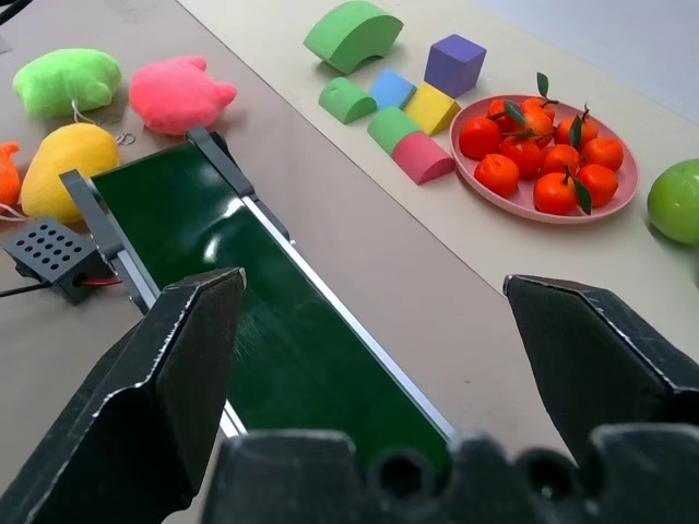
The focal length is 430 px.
In the comparison between pixel (551, 110) and pixel (535, 304), the closer to the camera is pixel (535, 304).
The camera sees the toy @ (70, 80) at a depth of 0.437 metres.
Out of pixel (419, 227) and pixel (166, 22), the one further from the camera is pixel (166, 22).
From the lens, pixel (666, 242) is about 0.408 metres away.
The z-distance from the camera to pixel (132, 152) is 0.446 metres.
The distance between the camera and pixel (145, 109) comes out to 0.433 metres.
